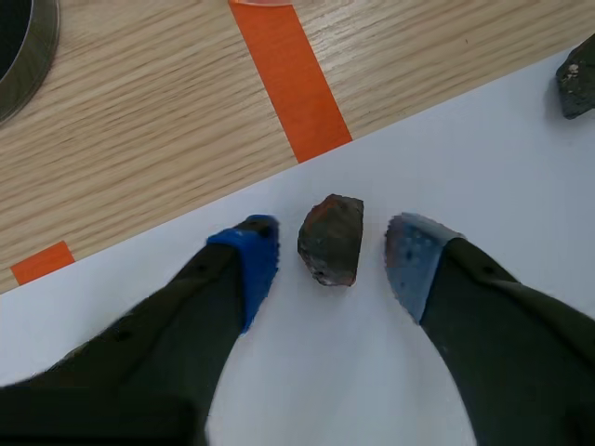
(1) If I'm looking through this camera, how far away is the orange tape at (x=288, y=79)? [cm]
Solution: 12.4 centimetres
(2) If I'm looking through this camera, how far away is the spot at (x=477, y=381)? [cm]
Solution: 9.0 centimetres
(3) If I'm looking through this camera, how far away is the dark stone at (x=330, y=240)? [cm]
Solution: 11.2 centimetres
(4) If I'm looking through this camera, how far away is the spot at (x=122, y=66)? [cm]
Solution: 12.4 centimetres
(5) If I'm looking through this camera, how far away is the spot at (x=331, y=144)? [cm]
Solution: 12.3 centimetres
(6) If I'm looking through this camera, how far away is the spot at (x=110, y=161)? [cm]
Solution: 12.3 centimetres
